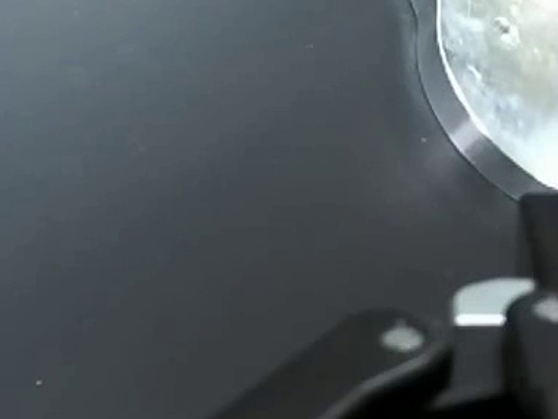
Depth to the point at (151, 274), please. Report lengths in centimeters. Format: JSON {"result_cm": 39.0}
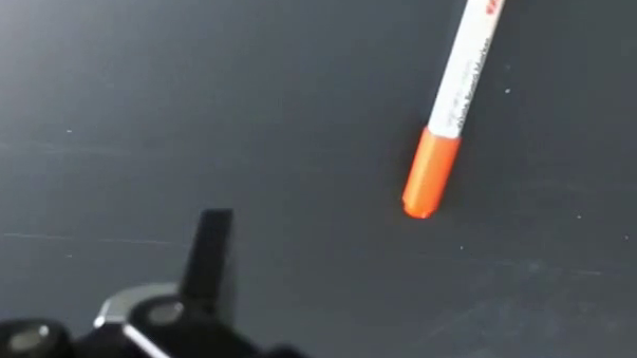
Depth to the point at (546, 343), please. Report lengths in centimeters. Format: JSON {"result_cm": 46.9}
